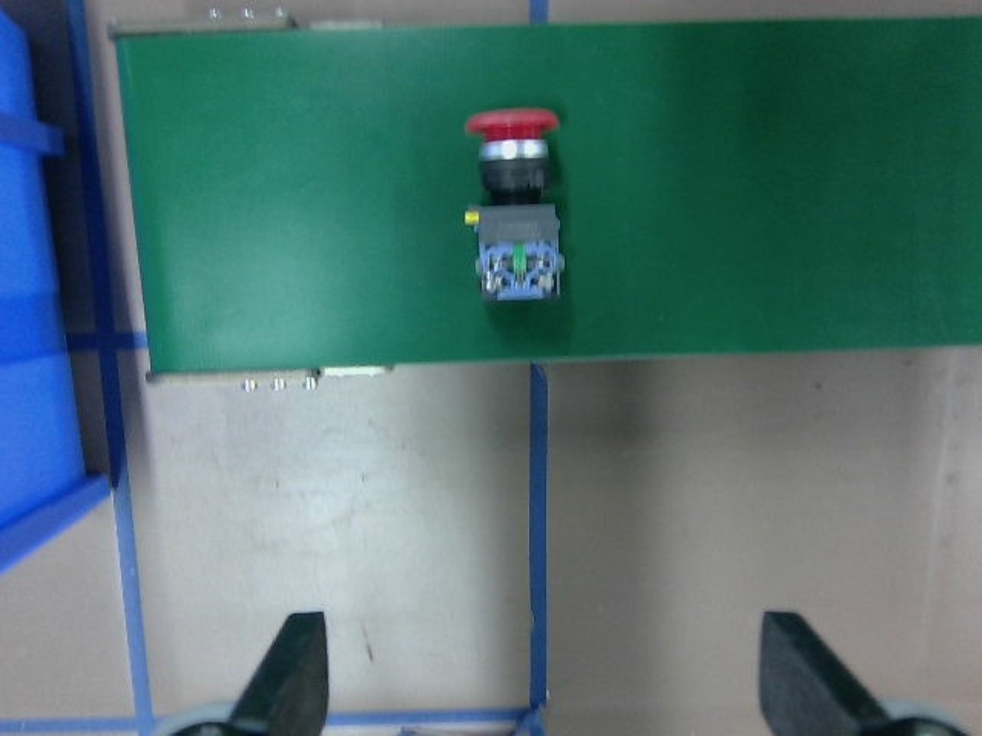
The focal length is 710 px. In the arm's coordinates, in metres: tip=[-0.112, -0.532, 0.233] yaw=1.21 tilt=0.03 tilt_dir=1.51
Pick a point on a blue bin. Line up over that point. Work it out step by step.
Blue bin: at (46, 489)
Going straight down, the gripper lands at: (506, 426)
Offset right in the picture ≈ -0.238 m
Offset up in the picture ≈ -0.018 m
Picture right, in the arm's axes = (cos(yaw), sin(yaw)) = (cos(1.21), sin(1.21)) = (0.353, 0.936)
Picture up, in the arm's axes = (-sin(yaw), cos(yaw)) = (-0.936, 0.353)
Move = offset right · picture right + offset up · picture up = -0.238 · (0.353, 0.936) + (-0.018) · (-0.936, 0.353) = (-0.067, -0.229) m
New position = tip + move = (-0.112, -0.532) + (-0.067, -0.229) = (-0.179, -0.761) m
Length of the move = √((-0.067)² + (-0.229)²) = 0.239 m
Lined up to begin with (within 0.02 m)? 0.239 ≥ 0.02, so no
